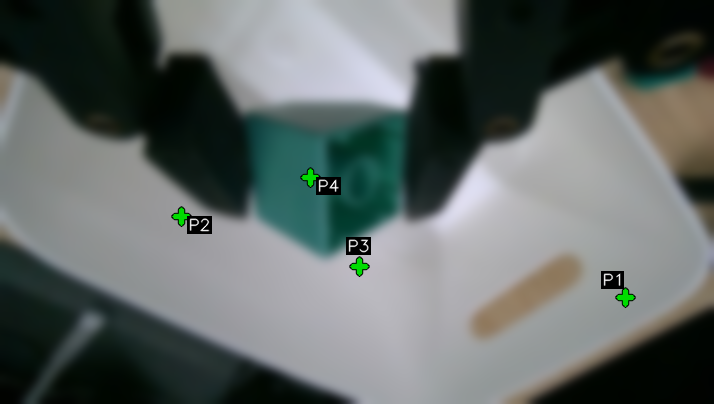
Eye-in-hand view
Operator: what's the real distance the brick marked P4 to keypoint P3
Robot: 204mm.
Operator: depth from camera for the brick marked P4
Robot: 90mm.
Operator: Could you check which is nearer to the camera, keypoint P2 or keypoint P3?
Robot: Keypoint P2.
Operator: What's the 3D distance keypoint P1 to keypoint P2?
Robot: 239mm.
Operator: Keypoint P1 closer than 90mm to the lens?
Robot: No.
